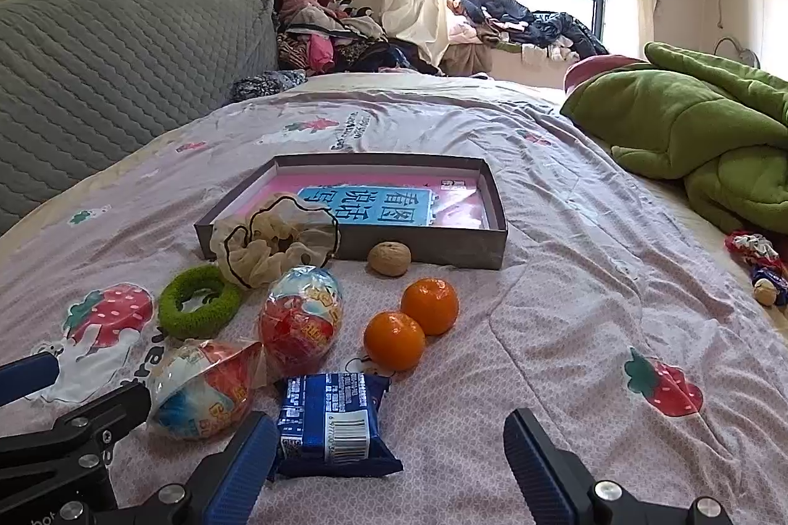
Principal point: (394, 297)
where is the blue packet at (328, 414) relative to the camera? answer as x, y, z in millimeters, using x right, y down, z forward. (-32, 50, 186)
